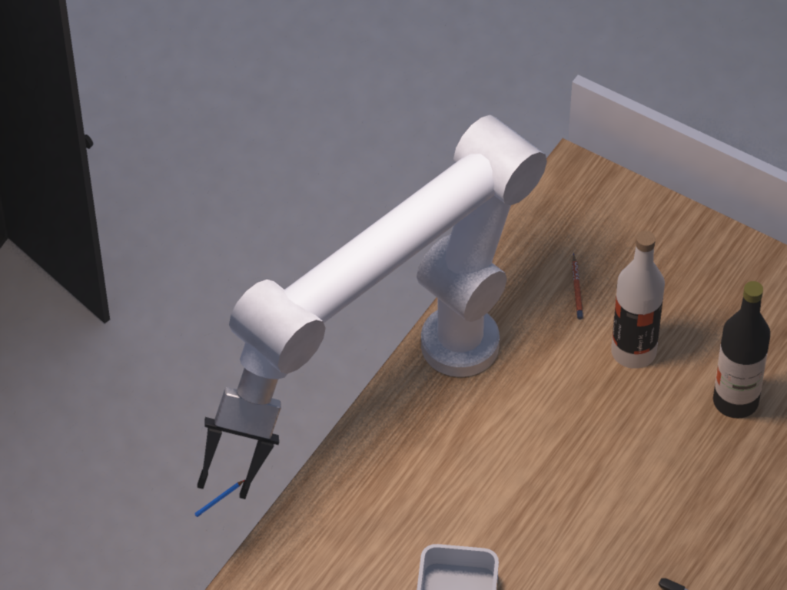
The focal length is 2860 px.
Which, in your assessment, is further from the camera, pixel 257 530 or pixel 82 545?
pixel 82 545

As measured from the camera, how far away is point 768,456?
4630mm

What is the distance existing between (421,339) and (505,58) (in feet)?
4.558

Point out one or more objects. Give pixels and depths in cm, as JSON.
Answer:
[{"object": "bottle", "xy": [742, 357], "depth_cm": 454.2}, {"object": "pencil", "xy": [218, 498], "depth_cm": 443.4}]

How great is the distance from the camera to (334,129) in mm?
5874

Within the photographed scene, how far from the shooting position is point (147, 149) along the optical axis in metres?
5.843

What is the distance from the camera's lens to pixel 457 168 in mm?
4422

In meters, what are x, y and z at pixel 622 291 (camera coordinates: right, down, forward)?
(0.368, -0.006, 4.600)

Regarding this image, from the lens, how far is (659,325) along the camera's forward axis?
15.350ft

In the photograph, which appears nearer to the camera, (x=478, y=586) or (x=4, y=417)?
(x=478, y=586)

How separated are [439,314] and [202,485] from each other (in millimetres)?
520

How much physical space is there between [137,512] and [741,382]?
1.284 m

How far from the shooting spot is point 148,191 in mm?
5776

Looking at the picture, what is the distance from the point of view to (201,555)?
5253mm

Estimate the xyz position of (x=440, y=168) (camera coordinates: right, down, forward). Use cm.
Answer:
(9.6, -25.7, 580.9)

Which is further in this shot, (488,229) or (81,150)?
(81,150)

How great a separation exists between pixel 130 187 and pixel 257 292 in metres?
1.537

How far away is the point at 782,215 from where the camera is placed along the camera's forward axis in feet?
16.129
